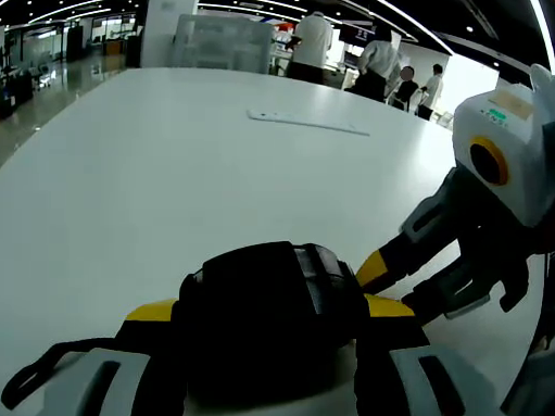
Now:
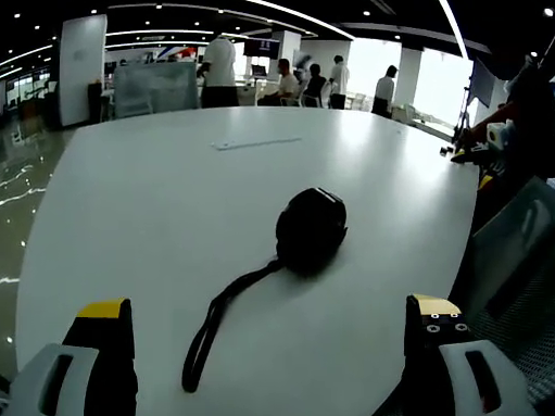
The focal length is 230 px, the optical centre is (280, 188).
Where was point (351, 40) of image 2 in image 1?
[450, 55]
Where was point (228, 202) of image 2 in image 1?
[194, 192]
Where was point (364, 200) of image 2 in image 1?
hidden
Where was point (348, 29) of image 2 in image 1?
[448, 42]
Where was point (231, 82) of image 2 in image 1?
[320, 63]
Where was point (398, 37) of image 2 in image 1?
[496, 64]
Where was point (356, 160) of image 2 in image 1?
[426, 183]
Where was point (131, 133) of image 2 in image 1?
[169, 81]
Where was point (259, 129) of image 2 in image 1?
[316, 109]
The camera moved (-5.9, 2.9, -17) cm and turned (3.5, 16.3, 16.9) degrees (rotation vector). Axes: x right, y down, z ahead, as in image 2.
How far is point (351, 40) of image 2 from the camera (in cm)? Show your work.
Match in image 1: (450, 55)
Lens distortion: too large to triangulate
Depth ≈ 581.9 cm
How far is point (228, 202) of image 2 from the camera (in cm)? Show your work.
Match in image 1: (194, 192)
Lens distortion: small
With the camera's turn undone = (194, 192) rotated by (-3.5, -16.3, -16.9) degrees = (116, 248)
Shift in x = 116 - 228 = -112 px
Pixels from centre = 116 - 280 = -164 px
Depth = (focal length · move right - pixels from centre · move ahead) / shift = (230 · (-5.9) - (-164) · (-17)) / (-112) = (-1357 - 2788) / (-112) = -4145 / (-112) = 37.0 cm
